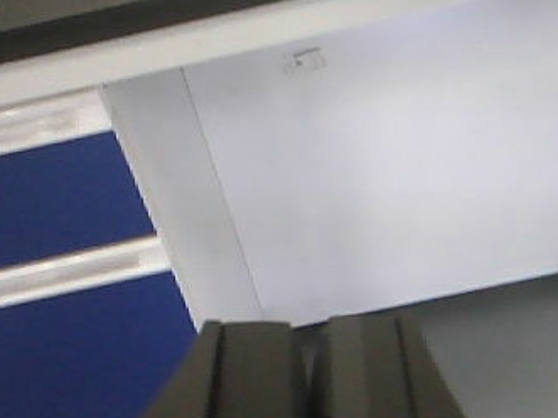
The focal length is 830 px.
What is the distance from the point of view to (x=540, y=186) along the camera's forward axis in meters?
1.136

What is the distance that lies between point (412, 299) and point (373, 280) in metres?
0.077

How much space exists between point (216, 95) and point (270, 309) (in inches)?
14.71

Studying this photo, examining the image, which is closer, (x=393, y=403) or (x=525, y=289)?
(x=393, y=403)

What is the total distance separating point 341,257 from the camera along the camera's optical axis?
1.187 metres

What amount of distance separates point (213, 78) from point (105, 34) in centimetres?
42.7

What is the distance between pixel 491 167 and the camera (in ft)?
3.642

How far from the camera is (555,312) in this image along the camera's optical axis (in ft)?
3.954

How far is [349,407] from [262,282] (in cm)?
110.8

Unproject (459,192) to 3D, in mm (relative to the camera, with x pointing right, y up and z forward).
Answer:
(249, 22, 1132)

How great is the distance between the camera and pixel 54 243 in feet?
2.241

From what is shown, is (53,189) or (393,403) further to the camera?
(53,189)

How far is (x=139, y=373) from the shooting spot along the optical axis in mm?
766

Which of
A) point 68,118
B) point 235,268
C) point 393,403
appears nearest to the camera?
point 393,403

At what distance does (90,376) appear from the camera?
2.502ft

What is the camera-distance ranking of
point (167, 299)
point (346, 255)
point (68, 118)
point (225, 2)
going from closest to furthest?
point (225, 2) < point (68, 118) < point (167, 299) < point (346, 255)

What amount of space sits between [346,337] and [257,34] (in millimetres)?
483

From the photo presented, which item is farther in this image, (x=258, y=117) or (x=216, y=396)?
(x=258, y=117)

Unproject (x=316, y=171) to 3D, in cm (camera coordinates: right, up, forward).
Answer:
(5.0, 5.0, 108.7)

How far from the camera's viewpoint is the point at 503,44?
0.992 meters

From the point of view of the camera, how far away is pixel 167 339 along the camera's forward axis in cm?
74.4

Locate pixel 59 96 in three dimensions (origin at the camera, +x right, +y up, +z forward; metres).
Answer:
(-0.159, 0.082, 0.609)

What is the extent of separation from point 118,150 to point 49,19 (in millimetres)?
118
